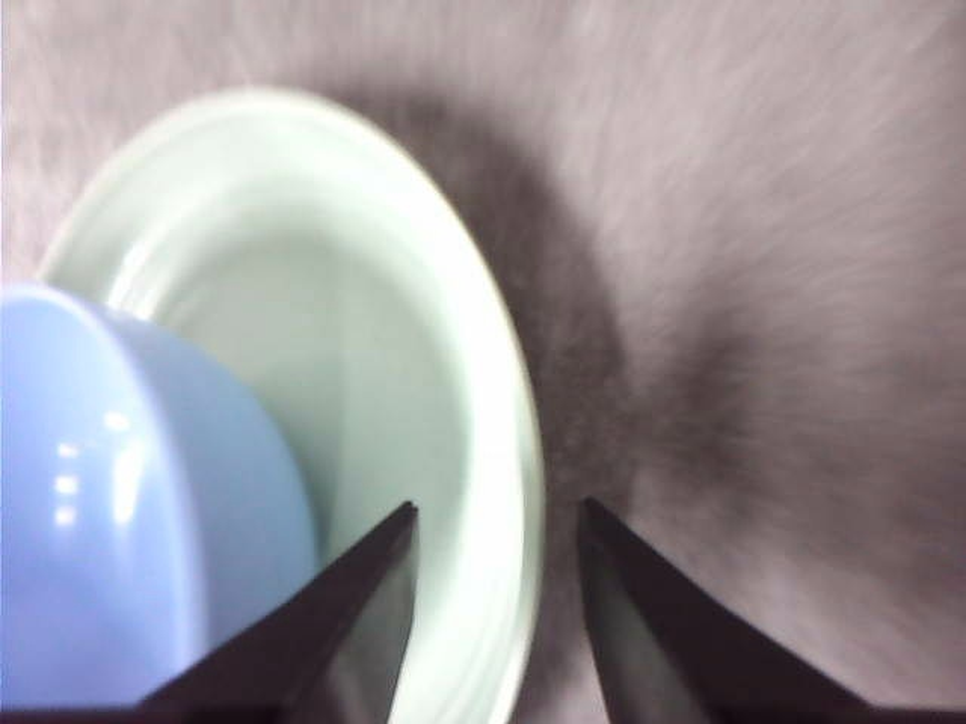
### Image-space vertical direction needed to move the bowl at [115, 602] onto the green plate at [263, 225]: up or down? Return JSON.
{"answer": "up"}

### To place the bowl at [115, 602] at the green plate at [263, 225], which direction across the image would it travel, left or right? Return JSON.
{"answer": "right"}

